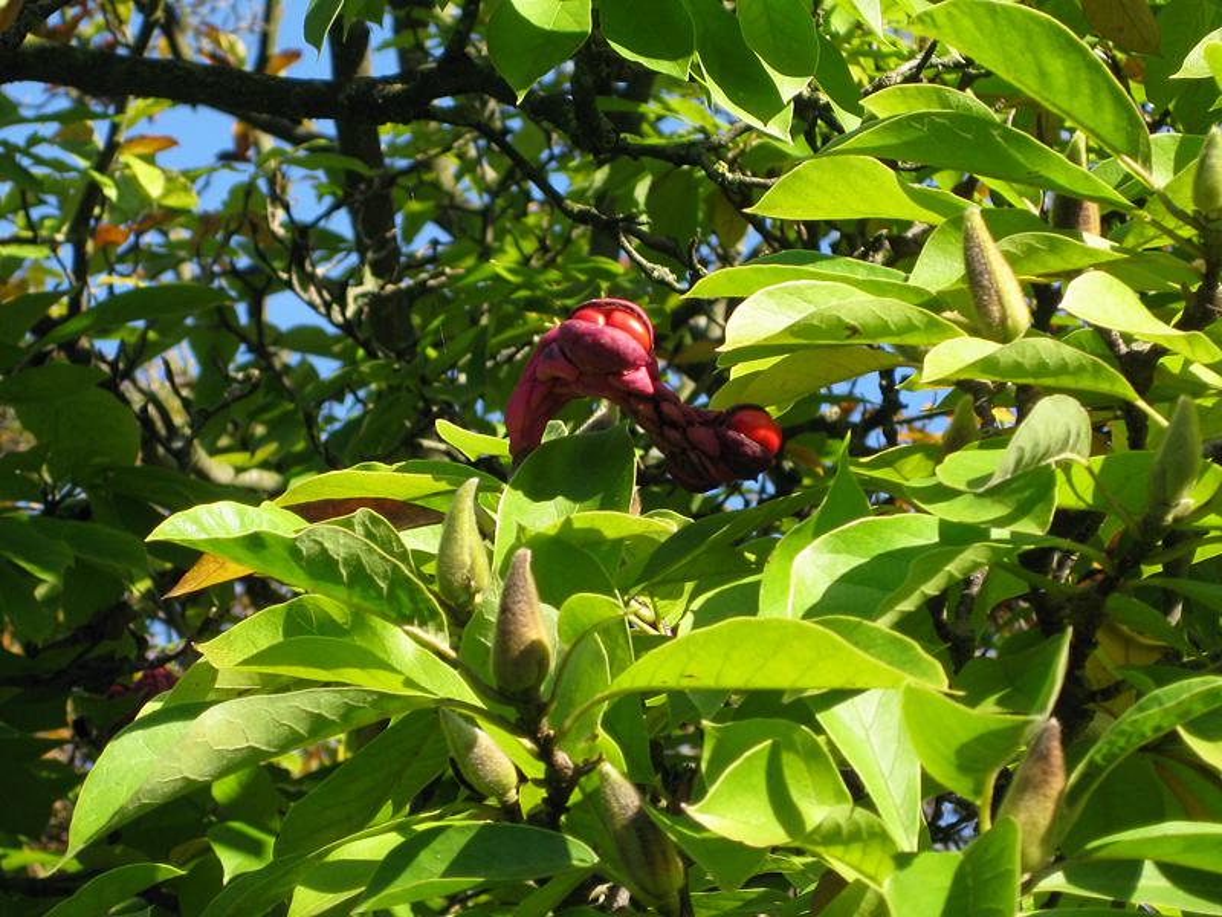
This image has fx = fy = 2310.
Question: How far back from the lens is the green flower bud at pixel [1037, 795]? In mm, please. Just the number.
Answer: 575

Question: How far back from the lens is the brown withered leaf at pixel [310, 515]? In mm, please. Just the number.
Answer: 774

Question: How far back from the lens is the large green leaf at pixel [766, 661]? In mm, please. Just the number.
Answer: 578

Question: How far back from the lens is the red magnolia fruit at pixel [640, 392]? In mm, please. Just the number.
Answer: 739

